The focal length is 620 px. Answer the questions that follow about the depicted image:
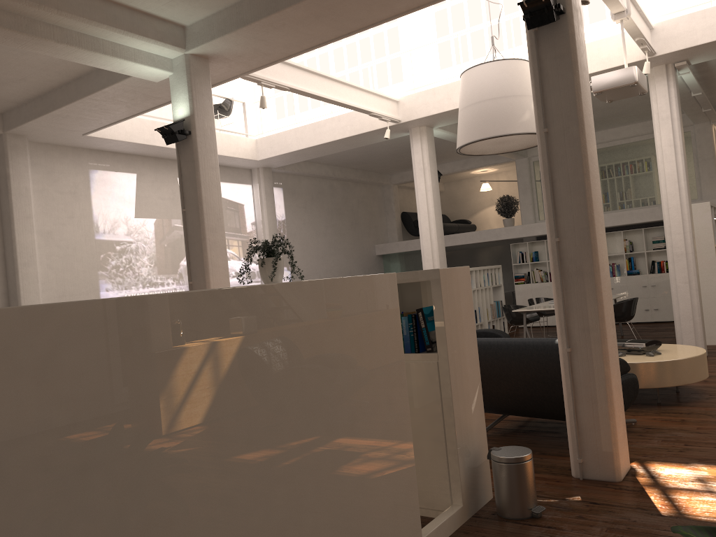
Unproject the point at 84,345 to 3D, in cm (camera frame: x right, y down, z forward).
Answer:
(-102, 28, 230)

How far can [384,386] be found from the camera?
154 inches

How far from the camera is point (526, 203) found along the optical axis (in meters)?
18.5

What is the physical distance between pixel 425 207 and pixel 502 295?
12.7 ft

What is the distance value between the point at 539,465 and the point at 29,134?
9.99 metres

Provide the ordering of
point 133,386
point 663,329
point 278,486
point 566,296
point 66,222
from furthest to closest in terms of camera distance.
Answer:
1. point 663,329
2. point 66,222
3. point 566,296
4. point 278,486
5. point 133,386

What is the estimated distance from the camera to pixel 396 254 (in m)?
20.5

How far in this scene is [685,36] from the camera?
31.7 ft

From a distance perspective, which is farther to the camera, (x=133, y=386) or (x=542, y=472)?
(x=542, y=472)

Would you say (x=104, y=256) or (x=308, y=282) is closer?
(x=308, y=282)

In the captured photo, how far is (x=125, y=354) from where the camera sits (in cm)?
244

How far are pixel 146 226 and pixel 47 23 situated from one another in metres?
6.87

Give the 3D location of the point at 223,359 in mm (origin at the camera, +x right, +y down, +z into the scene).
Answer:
(-619, 417, 2853)

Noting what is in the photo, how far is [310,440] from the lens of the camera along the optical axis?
3.30 metres

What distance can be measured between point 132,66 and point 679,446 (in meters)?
7.44

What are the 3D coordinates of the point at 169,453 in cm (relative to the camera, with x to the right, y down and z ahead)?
(-78, 77, 257)

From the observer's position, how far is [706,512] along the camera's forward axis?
14.4 ft

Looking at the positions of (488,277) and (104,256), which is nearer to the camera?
(104,256)

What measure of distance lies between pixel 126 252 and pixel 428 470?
982cm

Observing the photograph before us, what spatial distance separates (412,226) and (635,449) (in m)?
15.8

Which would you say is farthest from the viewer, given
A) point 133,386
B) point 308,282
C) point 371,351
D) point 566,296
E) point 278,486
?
point 566,296

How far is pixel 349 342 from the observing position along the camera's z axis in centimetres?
367

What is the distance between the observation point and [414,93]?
1242 cm
